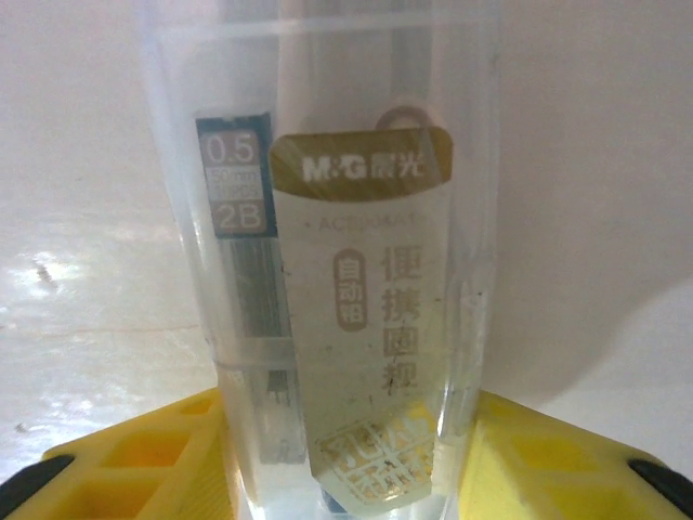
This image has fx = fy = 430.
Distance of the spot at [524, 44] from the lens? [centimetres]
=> 6.7 cm
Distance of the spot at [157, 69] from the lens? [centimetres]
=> 6.5 cm
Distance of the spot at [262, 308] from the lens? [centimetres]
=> 7.2 cm
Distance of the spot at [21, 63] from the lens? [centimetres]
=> 6.9 cm
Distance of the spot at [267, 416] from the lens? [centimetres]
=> 7.7 cm
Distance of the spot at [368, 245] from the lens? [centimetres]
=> 6.3 cm
